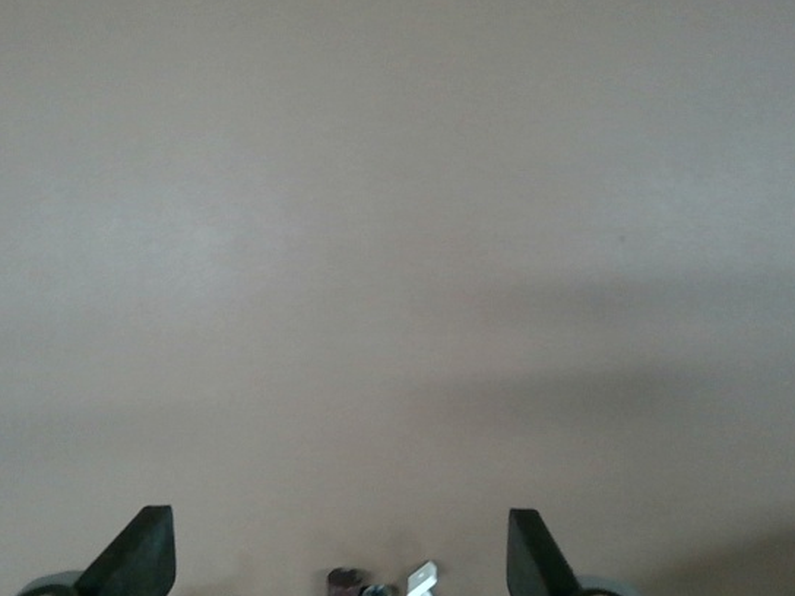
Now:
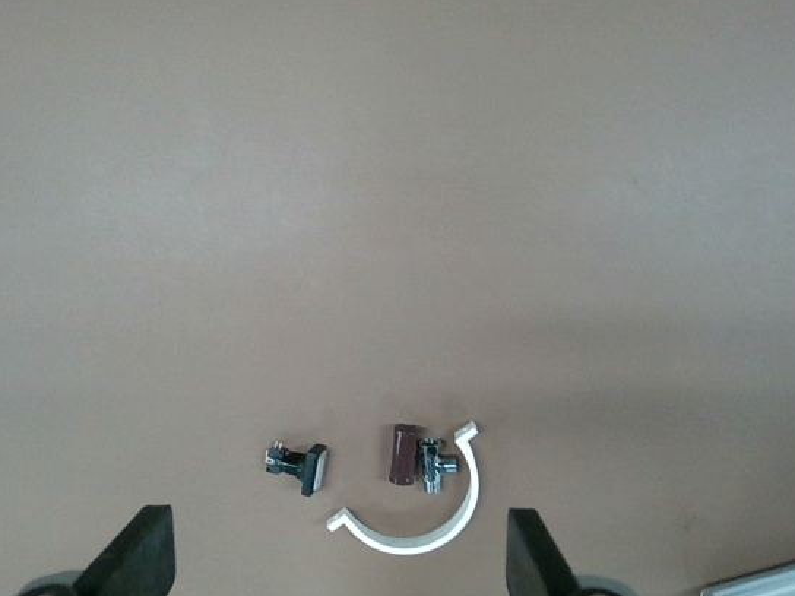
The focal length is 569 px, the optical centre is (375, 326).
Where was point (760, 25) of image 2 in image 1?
[776, 27]
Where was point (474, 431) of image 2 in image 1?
[432, 579]
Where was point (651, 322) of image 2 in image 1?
[657, 420]
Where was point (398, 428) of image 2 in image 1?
[333, 580]
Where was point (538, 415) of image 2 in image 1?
hidden
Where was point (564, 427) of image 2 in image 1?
hidden
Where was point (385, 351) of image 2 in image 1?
[310, 477]
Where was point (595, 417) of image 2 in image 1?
[592, 546]
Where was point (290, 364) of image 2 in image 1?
[188, 499]
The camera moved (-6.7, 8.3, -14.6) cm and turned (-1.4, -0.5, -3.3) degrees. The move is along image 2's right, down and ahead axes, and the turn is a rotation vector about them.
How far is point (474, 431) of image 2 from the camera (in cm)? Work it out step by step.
Match in image 1: (432, 579)
Lens distortion: small
With the camera's turn undone = (432, 579) rotated by (1.4, 0.5, 3.3) degrees = (422, 566)
Parallax in y = 566 - 431 = 135 px
Pixels from centre = 566 - 326 = 240 px
Depth = (focal length * move down - pixels from centre * move ahead) / parallax = (569 * 8.3 - 240 * (-14.6)) / 135 = (4722.7 - (-3504)) / 135 = 8226.7 / 135 = 60.9 cm
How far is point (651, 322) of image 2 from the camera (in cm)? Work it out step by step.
Match in image 1: (657, 420)
Lens distortion: small
With the camera's turn undone = (657, 420) rotated by (1.4, 0.5, 3.3) degrees = (657, 422)
Parallax in y = 422 - 322 = 100 px
Pixels from centre = 422 - 326 = 96 px
Depth = (focal length * move down - pixels from centre * move ahead) / parallax = (569 * 8.3 - 96 * (-14.6)) / 100 = (4722.7 - (-1401.6)) / 100 = 6124.3 / 100 = 61.2 cm
